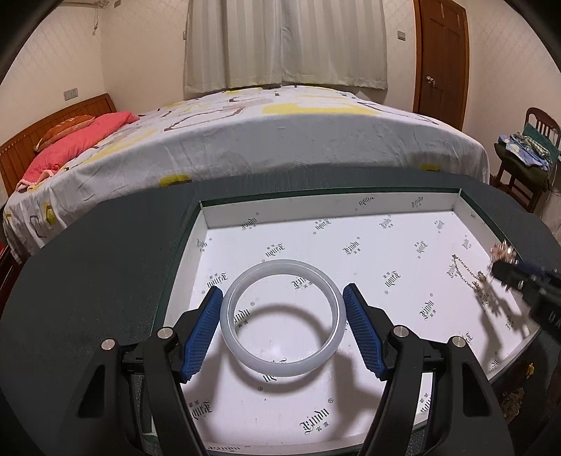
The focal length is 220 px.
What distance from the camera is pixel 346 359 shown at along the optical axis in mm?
119

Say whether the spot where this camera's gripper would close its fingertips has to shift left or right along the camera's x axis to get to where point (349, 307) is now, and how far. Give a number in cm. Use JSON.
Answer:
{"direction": "right", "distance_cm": 3.4}

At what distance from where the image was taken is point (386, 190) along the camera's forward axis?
21.4 cm

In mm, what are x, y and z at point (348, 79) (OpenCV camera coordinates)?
(517, -1233, 1318)

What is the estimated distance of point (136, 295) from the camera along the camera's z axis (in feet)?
0.551

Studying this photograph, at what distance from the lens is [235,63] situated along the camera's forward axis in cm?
119.8

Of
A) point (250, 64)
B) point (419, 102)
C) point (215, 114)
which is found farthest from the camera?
point (419, 102)

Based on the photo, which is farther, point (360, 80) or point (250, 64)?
point (360, 80)

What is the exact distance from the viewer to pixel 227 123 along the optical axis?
0.362 m

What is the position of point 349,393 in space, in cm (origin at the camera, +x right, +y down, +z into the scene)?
(4.0, 9.7, 10.1)

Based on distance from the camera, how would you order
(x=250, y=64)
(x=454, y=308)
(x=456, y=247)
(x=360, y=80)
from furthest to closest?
1. (x=360, y=80)
2. (x=250, y=64)
3. (x=456, y=247)
4. (x=454, y=308)

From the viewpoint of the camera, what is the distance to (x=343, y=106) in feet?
1.437

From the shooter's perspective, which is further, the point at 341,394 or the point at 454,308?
the point at 454,308

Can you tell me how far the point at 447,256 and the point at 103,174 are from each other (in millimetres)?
657

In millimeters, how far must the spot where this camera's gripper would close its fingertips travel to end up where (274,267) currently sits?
17

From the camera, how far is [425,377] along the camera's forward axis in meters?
0.097

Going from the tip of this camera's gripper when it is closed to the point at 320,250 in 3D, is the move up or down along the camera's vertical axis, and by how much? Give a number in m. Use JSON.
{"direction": "up", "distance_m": 0.020}

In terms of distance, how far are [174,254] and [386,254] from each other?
18.5 cm

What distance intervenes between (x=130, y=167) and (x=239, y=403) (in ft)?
1.594

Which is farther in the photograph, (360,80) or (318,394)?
(360,80)

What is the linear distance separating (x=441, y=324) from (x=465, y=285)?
0.057 m

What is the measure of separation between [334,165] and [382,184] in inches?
4.31

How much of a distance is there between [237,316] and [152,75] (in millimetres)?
2065

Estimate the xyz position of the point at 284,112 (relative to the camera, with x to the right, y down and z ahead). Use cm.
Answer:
(0.3, -24.6, 38.2)

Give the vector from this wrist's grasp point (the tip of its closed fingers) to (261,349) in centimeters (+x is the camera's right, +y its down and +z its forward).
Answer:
(-1.4, 4.1, -0.3)

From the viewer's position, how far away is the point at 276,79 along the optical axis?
4.321 feet

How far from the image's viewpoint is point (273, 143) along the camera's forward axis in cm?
37.3
